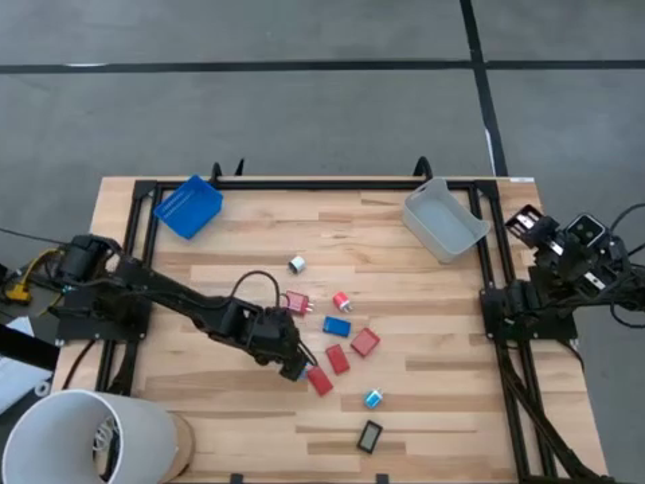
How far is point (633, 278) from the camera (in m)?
0.819
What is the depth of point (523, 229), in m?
0.728
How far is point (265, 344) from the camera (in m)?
0.759
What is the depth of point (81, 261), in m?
0.667
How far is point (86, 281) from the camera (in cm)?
67.2
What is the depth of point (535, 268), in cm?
80.2
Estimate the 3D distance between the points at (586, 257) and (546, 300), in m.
0.279
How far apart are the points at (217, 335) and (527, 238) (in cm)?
54.1
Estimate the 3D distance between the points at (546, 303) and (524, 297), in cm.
4.1
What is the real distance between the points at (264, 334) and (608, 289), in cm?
54.3
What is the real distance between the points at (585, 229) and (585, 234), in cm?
0.9
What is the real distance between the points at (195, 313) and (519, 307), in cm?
65.5
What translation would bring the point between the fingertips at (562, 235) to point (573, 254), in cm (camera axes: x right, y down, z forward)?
1.8, 2.7, 0.3
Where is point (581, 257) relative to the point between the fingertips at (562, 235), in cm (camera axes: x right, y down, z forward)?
4.1, 3.2, 2.1
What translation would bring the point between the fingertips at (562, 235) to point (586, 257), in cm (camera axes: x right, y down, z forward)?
4.7, 3.2, 1.8
